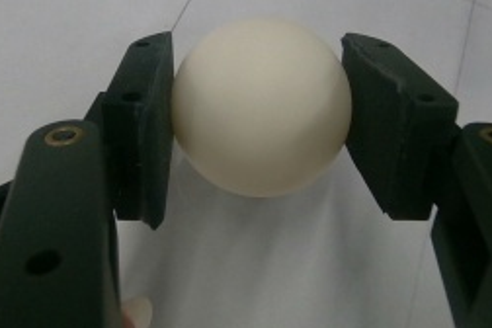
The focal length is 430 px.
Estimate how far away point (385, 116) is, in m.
0.074
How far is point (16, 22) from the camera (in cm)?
12.7
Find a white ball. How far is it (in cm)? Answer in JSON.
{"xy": [260, 84], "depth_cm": 7.3}
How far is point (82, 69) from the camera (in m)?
0.124
